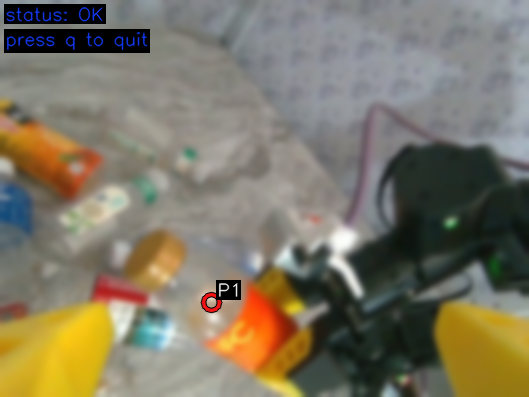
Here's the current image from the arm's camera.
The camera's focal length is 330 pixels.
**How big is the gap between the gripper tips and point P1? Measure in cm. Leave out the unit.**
13.5

